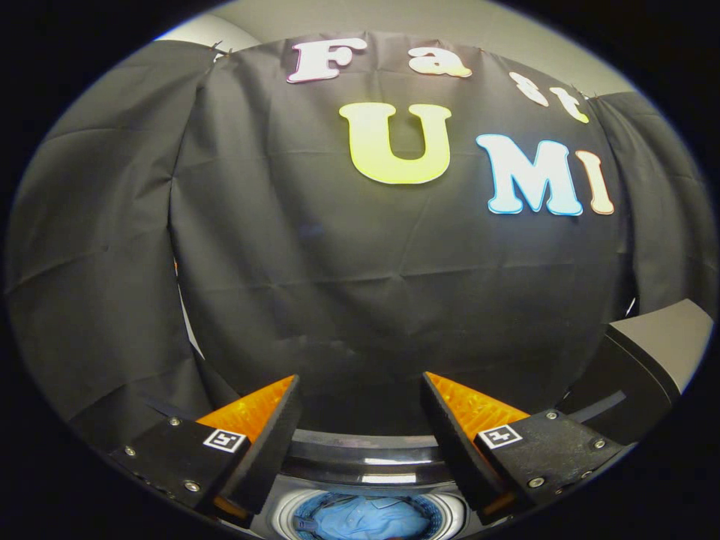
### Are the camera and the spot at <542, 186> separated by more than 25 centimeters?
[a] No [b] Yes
b

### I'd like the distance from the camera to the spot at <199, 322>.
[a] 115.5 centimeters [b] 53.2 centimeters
b

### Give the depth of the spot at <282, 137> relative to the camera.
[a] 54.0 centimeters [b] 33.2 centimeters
a

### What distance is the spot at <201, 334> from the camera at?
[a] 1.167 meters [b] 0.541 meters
b

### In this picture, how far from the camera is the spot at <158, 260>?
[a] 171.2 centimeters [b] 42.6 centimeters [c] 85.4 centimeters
b

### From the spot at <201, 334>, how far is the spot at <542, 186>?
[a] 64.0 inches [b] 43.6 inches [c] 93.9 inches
b

